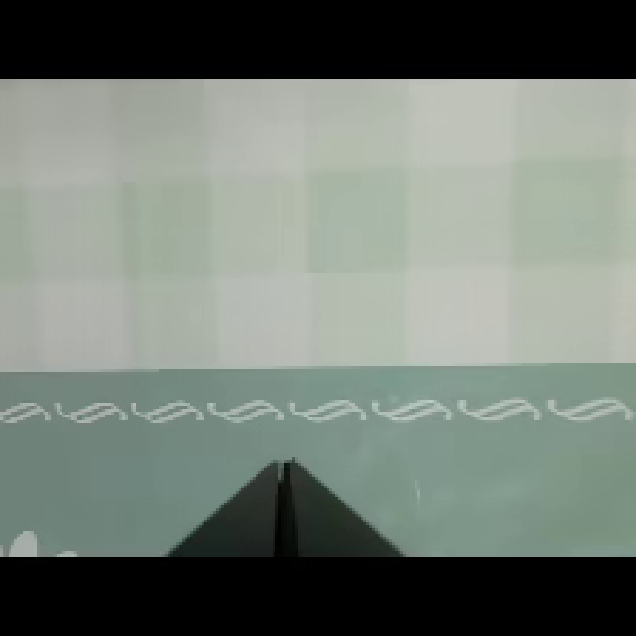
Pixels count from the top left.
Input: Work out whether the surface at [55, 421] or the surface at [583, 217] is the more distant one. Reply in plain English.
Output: I think the surface at [55, 421].
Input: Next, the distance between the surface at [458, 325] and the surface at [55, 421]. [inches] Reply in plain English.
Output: That's roughly 7 inches.
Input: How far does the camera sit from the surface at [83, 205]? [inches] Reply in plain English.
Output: Roughly 11 inches from the viewpoint.
